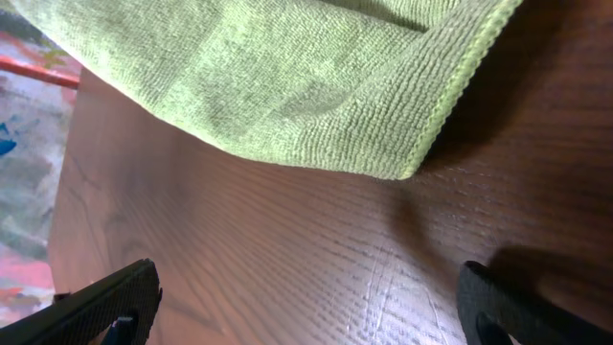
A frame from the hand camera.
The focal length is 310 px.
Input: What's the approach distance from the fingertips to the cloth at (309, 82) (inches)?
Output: 2.7
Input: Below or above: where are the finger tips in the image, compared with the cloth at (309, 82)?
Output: below
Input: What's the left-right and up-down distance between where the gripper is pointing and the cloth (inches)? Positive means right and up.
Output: (+0.1, +1.9)
